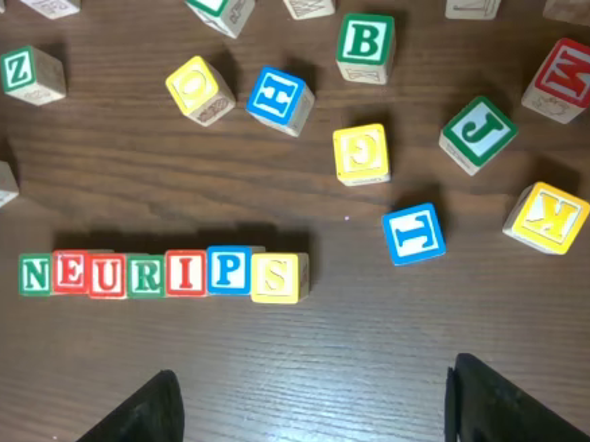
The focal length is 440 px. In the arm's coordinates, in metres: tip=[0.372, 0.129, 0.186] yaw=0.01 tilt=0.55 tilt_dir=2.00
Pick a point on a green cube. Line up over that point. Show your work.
Green cube: at (480, 130)
Where the gripper would land: (378, 315)
Error right in the image ≈ 0.059 m
Error up in the image ≈ 0.106 m
Image right, in the arm's axes = (cos(yaw), sin(yaw)) = (cos(0.01), sin(0.01)) = (1.000, 0.010)
Image up, in the arm's axes = (-sin(yaw), cos(yaw)) = (-0.010, 1.000)
Move = error right * image right + error up * image up = 0.059 * (1.000, 0.010) + 0.106 * (-0.010, 1.000) = (0.058, 0.107) m
Goal = tip + move = (0.372, 0.129) + (0.058, 0.107) = (0.430, 0.236) m
Distance to move = sqrt(0.058^2 + 0.107^2) = 0.122 m
Already lined up (within 0.02 m)? 0.122 >= 0.02, so no
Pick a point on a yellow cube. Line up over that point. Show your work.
Yellow cube: at (548, 214)
Where the gripper would land: (378, 315)
Error right in the image ≈ 0.093 m
Error up in the image ≈ 0.059 m
Image right, in the arm's axes = (cos(yaw), sin(yaw)) = (cos(0.01), sin(0.01)) = (1.000, 0.010)
Image up, in the arm's axes = (-sin(yaw), cos(yaw)) = (-0.010, 1.000)
Move = error right * image right + error up * image up = 0.093 * (1.000, 0.010) + 0.059 * (-0.010, 1.000) = (0.092, 0.060) m
Goal = tip + move = (0.372, 0.129) + (0.092, 0.060) = (0.464, 0.189) m
Distance to move = sqrt(0.092^2 + 0.060^2) = 0.110 m
Already lined up (within 0.02 m)? 0.110 >= 0.02, so no
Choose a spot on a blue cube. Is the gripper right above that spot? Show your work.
Blue cube: at (279, 103)
Where the gripper would land: (378, 315)
Error right in the image ≈ -0.057 m
Error up in the image ≈ 0.132 m
Image right, in the arm's axes = (cos(yaw), sin(yaw)) = (cos(0.01), sin(0.01)) = (1.000, 0.010)
Image up, in the arm's axes = (-sin(yaw), cos(yaw)) = (-0.010, 1.000)
Move = error right * image right + error up * image up = -0.057 * (1.000, 0.010) + 0.132 * (-0.010, 1.000) = (-0.058, 0.131) m
Goal = tip + move = (0.372, 0.129) + (-0.058, 0.131) = (0.314, 0.260) m
Distance to move = sqrt((-0.058)^2 + 0.131^2) = 0.143 m
Lined up (within 0.02 m)? 0.143 >= 0.02, so no
